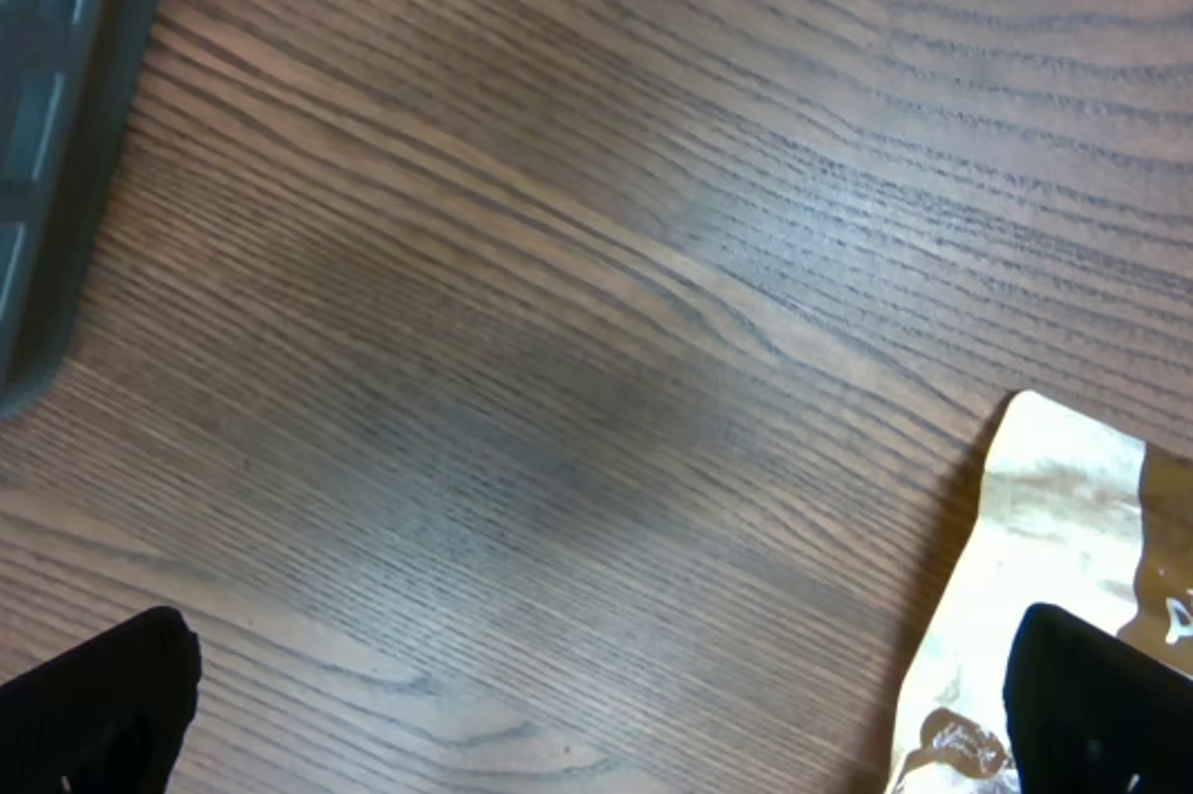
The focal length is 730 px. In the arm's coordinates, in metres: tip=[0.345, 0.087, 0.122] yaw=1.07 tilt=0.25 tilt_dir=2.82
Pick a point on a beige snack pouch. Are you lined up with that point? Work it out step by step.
Beige snack pouch: at (1124, 535)
Where the gripper would land: (597, 415)
Error right in the image ≈ 0.163 m
Error up in the image ≈ -0.035 m
Image right, in the arm's axes = (cos(yaw), sin(yaw)) = (cos(1.07), sin(1.07)) = (0.480, 0.877)
Image up, in the arm's axes = (-sin(yaw), cos(yaw)) = (-0.877, 0.480)
Move = error right × image right + error up × image up = 0.163 × (0.480, 0.877) + (-0.035) × (-0.877, 0.480) = (0.109, 0.126) m
New position = tip + move = (0.345, 0.087) + (0.109, 0.126) = (0.454, 0.213) m
Length of the move = √(0.109² + 0.126²) = 0.167 m
Lined up (within 0.02 m)? 0.167 ≥ 0.02, so no
